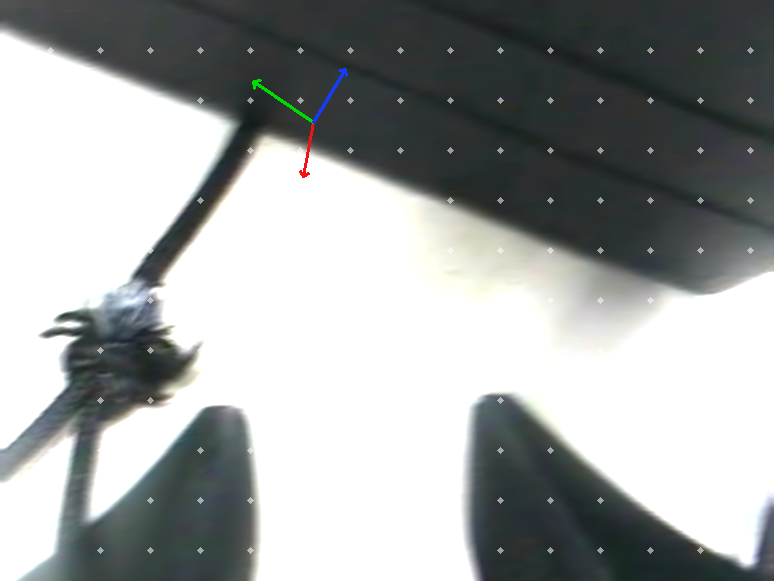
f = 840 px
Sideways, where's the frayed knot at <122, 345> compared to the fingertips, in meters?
Looks like 0.065 metres to the left.
